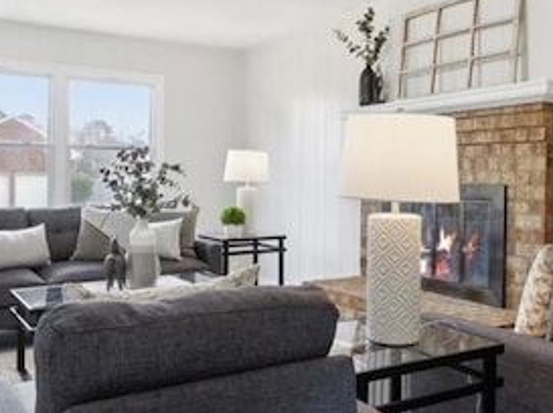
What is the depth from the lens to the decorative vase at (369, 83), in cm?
488.3
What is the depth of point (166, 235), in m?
5.002
